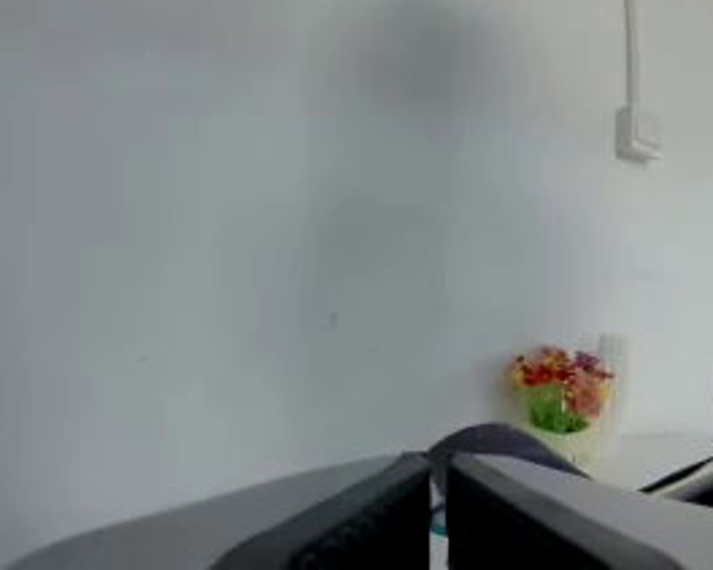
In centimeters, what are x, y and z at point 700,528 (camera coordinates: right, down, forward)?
(6.5, 5.0, 5.7)

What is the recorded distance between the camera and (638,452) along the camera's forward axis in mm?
584

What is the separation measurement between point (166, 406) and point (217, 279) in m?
0.182

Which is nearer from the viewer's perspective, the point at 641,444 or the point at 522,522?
the point at 522,522

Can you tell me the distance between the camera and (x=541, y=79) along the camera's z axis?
572 mm

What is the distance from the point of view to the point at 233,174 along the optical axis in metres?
0.512

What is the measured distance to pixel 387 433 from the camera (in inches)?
22.80

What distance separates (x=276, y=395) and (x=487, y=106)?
0.518 metres

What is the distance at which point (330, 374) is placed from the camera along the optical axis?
21.98 inches

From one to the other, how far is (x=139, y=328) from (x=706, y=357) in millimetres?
1071

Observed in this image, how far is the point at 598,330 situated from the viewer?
63.5 cm

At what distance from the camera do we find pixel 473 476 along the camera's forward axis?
3.64 inches

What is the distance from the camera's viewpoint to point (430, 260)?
568 millimetres

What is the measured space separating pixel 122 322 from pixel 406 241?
0.388m

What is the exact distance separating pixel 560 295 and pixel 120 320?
645mm

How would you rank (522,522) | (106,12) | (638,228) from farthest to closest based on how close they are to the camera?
(638,228) > (106,12) > (522,522)

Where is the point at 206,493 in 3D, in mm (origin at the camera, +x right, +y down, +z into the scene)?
(-214, 288, 540)

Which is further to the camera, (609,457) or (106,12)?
(609,457)

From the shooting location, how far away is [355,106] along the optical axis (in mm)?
528

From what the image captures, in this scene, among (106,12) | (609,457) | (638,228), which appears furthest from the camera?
(638,228)

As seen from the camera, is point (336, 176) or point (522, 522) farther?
point (336, 176)

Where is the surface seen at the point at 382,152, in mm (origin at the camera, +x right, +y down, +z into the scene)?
(32, -182, 542)

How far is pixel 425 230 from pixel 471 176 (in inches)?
4.30
